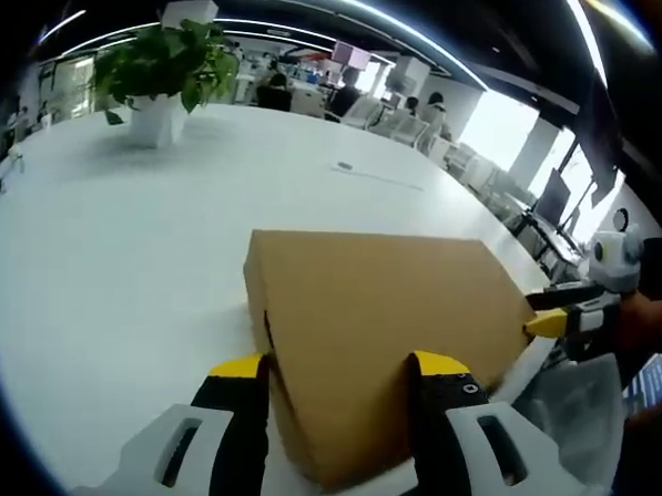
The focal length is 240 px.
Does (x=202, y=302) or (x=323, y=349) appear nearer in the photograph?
(x=323, y=349)

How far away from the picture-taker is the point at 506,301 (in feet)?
0.614

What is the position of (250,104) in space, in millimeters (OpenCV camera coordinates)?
(-1032, -1805, 2421)

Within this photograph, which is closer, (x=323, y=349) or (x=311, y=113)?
(x=323, y=349)

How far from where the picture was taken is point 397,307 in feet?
0.448

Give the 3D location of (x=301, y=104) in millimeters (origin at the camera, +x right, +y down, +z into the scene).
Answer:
(-401, -1849, 2598)

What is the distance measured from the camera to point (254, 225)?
0.998ft

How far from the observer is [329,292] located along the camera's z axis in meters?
0.129

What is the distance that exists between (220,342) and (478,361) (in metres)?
0.206

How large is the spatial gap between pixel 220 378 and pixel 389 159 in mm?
840

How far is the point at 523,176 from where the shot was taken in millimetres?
3460

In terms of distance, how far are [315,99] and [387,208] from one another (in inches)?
112.16

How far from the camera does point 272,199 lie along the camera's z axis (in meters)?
0.362

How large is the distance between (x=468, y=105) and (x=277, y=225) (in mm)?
6303

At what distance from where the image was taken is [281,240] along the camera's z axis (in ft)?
0.486

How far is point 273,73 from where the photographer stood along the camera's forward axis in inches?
80.81

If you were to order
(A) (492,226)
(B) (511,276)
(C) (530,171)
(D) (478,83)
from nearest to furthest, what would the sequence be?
1. (B) (511,276)
2. (A) (492,226)
3. (C) (530,171)
4. (D) (478,83)

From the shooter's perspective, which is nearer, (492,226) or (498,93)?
(492,226)

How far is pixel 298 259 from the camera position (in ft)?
0.462

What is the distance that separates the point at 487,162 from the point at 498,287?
5.302m

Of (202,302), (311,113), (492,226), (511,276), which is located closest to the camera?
(202,302)

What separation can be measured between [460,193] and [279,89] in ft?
7.554

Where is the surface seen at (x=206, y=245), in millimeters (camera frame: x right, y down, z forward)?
(-148, -4, 251)
